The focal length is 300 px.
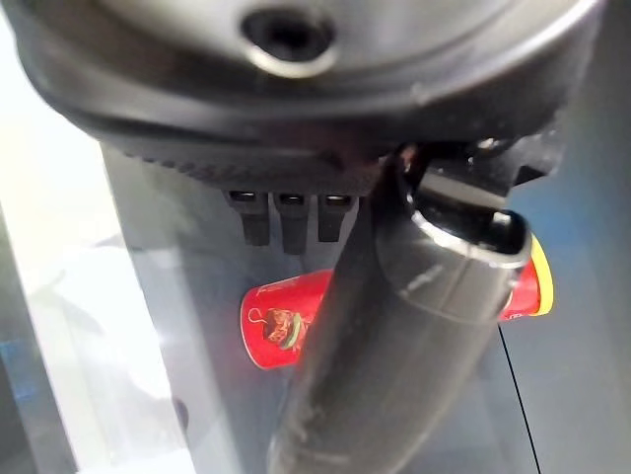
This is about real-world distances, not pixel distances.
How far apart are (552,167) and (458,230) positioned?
29mm

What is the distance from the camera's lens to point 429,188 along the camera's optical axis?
0.199ft

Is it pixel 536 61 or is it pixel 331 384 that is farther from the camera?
pixel 331 384

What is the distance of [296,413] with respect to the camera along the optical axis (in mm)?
90

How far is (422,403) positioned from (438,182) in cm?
5.1

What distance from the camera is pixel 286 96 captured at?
0.150ft

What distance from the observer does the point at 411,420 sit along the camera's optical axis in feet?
0.243

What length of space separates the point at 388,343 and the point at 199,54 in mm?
61

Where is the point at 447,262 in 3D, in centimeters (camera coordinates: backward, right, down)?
(-5.5, 2.2, 0.3)

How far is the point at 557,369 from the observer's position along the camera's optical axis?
32.5 cm

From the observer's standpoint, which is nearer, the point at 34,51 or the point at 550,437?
the point at 34,51

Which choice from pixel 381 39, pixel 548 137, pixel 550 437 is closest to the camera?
pixel 381 39

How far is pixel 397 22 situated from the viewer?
0.041 m

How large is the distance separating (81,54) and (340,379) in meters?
0.078

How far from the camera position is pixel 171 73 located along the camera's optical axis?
4.4 cm

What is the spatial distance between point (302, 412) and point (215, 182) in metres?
0.069

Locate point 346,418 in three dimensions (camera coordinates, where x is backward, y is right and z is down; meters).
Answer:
(-0.078, 0.004, 0.044)

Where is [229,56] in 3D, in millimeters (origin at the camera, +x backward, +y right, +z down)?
(-43, -14, -27)

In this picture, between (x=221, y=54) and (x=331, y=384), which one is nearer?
(x=221, y=54)

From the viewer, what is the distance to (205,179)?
0.078 metres

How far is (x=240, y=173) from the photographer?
0.237 feet

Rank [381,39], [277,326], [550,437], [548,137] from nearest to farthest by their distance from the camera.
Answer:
1. [381,39]
2. [548,137]
3. [277,326]
4. [550,437]

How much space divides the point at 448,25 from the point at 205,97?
3.7 centimetres
